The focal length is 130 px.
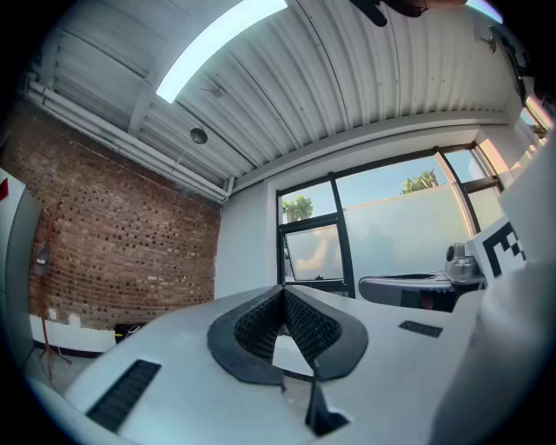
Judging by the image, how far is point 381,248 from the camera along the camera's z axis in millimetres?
1258

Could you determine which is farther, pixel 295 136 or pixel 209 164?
pixel 209 164

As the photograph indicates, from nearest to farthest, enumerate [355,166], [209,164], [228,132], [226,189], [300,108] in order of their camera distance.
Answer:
[300,108], [228,132], [355,166], [209,164], [226,189]

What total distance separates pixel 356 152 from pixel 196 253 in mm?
2676

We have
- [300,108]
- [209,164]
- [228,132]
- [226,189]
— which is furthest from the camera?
[226,189]

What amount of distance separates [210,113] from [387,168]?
2.348 meters

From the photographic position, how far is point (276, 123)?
1359 mm

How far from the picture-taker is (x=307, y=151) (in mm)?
1620

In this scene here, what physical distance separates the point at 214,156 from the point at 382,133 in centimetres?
232.3

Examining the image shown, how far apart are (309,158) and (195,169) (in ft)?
5.997

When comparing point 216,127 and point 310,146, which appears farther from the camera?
point 310,146

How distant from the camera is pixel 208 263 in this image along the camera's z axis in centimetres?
195.3

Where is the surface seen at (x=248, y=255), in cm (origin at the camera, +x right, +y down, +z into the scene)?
(-44.4, 46.3, 175.8)

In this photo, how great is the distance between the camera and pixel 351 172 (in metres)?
1.664

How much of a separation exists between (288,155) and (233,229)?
1.448 m

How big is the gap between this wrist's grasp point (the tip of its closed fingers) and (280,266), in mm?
1724

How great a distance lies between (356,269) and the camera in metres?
1.328

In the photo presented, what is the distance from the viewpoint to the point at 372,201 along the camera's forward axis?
1459 millimetres

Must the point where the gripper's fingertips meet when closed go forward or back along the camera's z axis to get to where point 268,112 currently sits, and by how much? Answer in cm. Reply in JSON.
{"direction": "forward", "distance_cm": 111.0}

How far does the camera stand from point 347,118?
1224 millimetres

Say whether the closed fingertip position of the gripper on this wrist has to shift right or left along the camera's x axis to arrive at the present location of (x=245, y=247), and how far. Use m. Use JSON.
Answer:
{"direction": "left", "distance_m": 0.518}

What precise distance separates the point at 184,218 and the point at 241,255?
106.1cm

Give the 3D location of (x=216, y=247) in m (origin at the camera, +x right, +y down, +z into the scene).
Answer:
(-1.130, 0.451, 2.153)

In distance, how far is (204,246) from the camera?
1.953 metres

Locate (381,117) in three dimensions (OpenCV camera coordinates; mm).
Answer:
(1254, -1296, 1125)

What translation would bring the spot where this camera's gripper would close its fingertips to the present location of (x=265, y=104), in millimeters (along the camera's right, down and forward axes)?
(-175, -1317, 1021)

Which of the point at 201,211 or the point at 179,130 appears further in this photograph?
the point at 201,211
